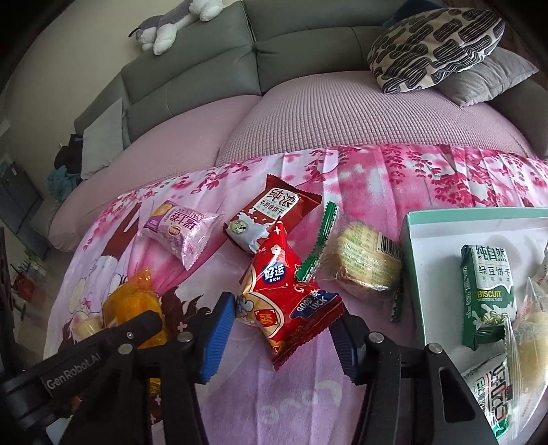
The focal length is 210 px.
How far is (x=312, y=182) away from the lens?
219 millimetres

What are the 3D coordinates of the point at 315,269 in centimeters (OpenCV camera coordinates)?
(2.4, 1.8, 13.3)

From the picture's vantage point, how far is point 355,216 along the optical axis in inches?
6.98

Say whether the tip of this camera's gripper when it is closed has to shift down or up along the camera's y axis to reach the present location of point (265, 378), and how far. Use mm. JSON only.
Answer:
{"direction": "down", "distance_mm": 55}

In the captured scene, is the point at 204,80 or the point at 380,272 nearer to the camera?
the point at 380,272

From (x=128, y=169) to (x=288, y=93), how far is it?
51.8 cm

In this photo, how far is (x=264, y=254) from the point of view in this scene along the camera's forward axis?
12.0 cm

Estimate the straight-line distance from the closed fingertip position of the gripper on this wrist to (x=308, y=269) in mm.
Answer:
26

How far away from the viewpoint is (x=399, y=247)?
0.140 m

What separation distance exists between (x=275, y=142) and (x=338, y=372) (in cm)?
31.9

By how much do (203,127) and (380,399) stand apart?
2.046 feet

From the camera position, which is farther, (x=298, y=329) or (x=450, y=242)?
(x=450, y=242)

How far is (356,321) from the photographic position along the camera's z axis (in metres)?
0.089

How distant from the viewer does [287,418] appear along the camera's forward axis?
0.100m

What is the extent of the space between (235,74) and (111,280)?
2.730 ft

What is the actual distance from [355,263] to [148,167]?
53.4cm

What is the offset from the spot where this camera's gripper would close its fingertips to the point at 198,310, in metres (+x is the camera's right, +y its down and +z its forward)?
(-0.069, 0.022, 0.035)

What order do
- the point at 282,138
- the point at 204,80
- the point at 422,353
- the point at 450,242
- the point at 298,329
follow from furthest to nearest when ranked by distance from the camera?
the point at 204,80 > the point at 282,138 > the point at 450,242 > the point at 298,329 > the point at 422,353

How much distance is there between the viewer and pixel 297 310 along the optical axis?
0.338 feet

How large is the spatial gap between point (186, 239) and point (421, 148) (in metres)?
0.306

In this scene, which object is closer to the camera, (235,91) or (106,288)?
(106,288)

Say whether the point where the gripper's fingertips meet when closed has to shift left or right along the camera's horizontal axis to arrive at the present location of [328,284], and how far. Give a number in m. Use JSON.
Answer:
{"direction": "right", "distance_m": 0.032}

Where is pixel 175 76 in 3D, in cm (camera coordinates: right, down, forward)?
(-47.2, -76.3, 66.2)

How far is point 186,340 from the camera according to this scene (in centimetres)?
7.3

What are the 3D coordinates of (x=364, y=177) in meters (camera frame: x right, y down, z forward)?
(0.092, -0.067, 0.202)

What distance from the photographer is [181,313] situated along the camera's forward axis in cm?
16.7

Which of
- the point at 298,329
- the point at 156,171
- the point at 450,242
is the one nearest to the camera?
the point at 298,329
